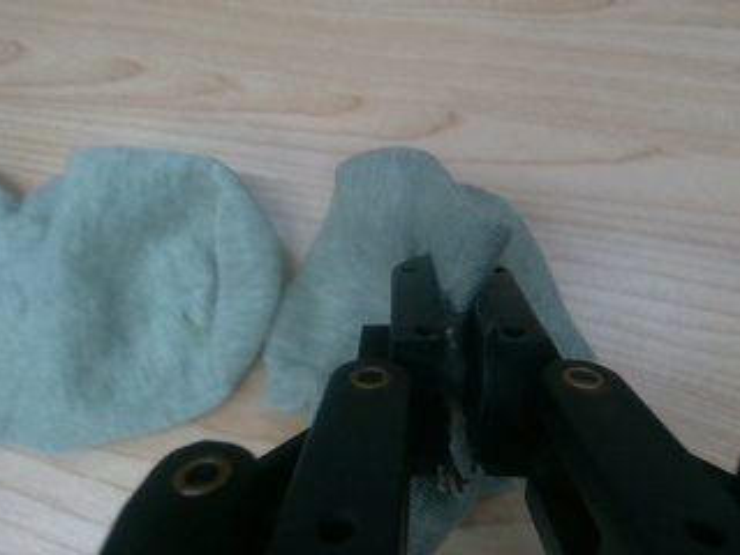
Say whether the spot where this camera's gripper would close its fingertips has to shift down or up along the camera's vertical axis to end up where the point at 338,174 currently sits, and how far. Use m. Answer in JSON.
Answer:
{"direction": "up", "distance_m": 0.037}

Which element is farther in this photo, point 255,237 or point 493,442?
point 255,237

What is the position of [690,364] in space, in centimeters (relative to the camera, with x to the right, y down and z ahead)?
(8.8, 2.4, 13.3)

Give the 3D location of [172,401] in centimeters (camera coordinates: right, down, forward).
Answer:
(-5.4, 3.4, 13.9)

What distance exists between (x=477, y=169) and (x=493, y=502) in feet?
0.321

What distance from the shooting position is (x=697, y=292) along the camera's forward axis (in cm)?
13.9

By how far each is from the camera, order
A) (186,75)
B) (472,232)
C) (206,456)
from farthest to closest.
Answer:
(186,75), (472,232), (206,456)

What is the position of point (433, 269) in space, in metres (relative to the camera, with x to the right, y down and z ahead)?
(0.013, -0.002, 0.102)

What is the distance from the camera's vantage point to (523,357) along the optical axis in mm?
76

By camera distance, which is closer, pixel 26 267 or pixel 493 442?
pixel 493 442

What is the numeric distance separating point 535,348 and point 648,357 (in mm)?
79

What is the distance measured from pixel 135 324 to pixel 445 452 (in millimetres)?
102

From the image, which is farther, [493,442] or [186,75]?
[186,75]

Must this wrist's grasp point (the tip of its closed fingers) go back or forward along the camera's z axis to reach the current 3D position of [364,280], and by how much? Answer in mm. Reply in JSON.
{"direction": "forward", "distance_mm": 22}

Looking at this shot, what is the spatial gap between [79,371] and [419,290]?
9.9cm

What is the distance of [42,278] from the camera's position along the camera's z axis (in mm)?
138

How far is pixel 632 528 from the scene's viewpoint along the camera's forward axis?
0.046 m

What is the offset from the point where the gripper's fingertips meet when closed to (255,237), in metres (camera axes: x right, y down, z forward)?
(-0.046, -0.018, 0.028)

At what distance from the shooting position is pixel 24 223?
0.518ft

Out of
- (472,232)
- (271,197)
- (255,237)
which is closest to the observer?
(472,232)

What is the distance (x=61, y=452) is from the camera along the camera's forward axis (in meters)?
0.139

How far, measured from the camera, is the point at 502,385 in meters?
0.077

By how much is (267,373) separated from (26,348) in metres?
0.071

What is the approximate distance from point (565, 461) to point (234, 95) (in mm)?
165

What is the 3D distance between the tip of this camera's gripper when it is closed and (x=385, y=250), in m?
0.027

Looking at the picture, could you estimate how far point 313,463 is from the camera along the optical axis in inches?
2.23

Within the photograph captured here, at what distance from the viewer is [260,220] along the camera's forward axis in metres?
0.141
